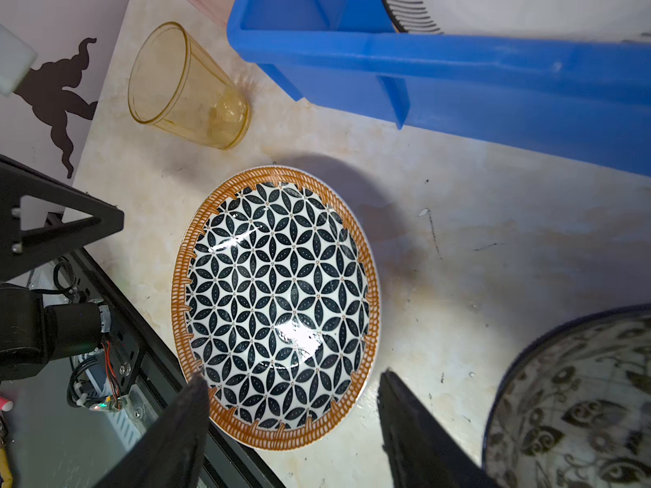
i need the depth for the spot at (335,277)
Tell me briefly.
Depth: 221 millimeters.
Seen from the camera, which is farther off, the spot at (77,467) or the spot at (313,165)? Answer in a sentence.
The spot at (77,467) is further.
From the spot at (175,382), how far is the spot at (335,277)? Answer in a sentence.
My estimate is 224 millimeters.
